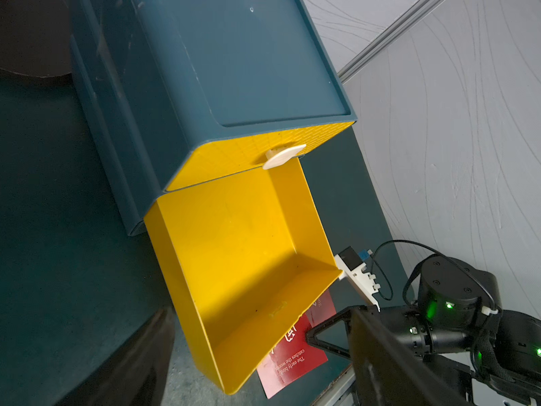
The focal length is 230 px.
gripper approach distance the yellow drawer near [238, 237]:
16 centimeters.
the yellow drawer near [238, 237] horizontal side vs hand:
Left.
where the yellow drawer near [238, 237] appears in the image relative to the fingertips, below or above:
Above.
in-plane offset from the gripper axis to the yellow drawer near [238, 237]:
Left by 3 centimeters, then down by 8 centimeters.
